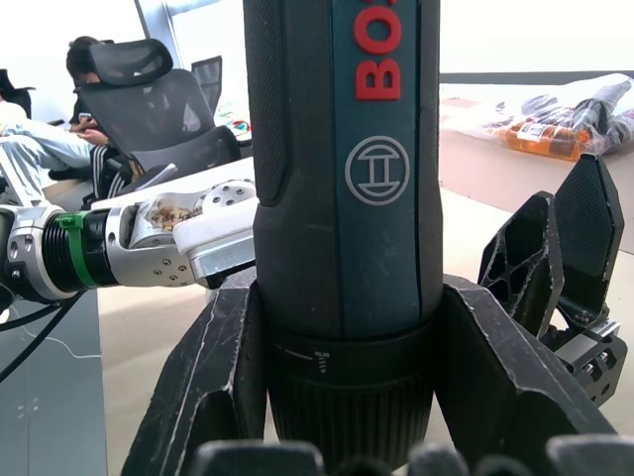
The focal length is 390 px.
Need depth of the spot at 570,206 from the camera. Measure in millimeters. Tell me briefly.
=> Along the camera's viewing axis, the spot at 570,206 is 160 millimeters out.
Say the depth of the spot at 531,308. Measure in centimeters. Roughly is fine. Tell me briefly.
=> Measured from the camera, the spot at 531,308 is 12 centimeters away.
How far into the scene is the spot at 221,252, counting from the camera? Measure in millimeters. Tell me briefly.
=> In this image, the depth of the spot at 221,252 is roughly 167 millimeters.
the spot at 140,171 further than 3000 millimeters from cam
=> no
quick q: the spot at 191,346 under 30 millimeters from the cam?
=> no
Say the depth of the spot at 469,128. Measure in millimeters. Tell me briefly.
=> In this image, the depth of the spot at 469,128 is roughly 633 millimeters.
